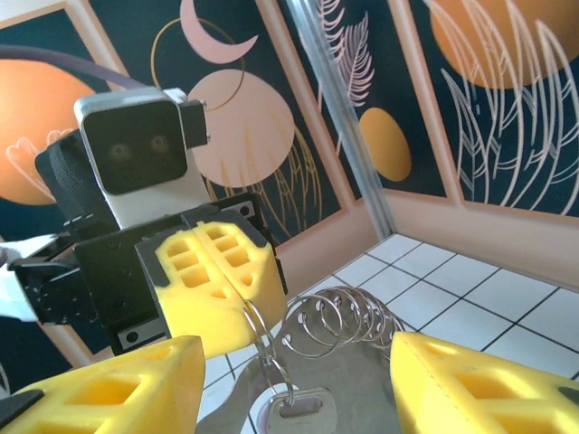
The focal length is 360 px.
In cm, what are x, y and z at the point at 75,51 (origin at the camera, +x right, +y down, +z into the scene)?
(-39.4, -31.3, 65.2)

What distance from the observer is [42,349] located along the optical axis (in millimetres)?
716

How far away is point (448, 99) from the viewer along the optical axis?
0.58 metres

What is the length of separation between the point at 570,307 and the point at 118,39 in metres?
0.88

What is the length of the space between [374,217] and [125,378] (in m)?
0.91

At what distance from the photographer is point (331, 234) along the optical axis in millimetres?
917

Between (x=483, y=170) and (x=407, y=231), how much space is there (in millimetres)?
323

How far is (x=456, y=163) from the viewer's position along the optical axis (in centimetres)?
64.2

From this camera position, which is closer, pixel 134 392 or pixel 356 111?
pixel 134 392

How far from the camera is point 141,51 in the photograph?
0.69 metres

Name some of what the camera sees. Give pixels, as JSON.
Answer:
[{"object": "small flat silver-grey key", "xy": [300, 403]}]

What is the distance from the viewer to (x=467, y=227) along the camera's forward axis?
2.292 feet

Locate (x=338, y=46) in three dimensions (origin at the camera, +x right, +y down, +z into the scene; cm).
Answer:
(10.7, -37.6, 76.7)

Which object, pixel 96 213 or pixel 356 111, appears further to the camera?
pixel 356 111

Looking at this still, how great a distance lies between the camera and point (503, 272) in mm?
620

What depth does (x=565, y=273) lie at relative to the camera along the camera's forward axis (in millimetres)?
545

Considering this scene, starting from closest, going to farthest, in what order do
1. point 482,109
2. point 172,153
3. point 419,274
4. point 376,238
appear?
point 172,153, point 482,109, point 419,274, point 376,238

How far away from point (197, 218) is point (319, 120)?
2.370 feet
